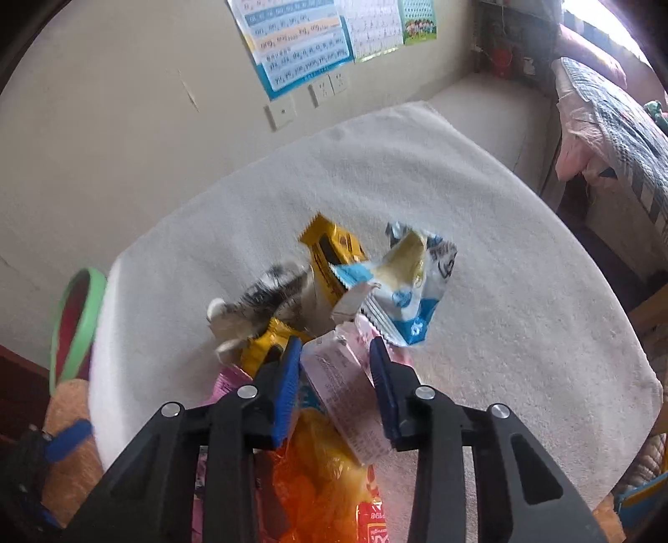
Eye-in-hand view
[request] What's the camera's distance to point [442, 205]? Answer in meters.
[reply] Around 0.216 meters.
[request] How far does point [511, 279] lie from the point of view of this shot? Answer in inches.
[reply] Around 6.7 inches.
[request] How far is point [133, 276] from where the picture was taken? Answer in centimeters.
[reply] Estimated at 27.3 centimeters.
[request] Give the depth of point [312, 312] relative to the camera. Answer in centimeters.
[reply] Its depth is about 16.5 centimeters.
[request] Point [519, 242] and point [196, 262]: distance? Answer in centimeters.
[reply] The distance is about 32.1 centimeters.
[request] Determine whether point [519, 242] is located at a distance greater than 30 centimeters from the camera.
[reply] No
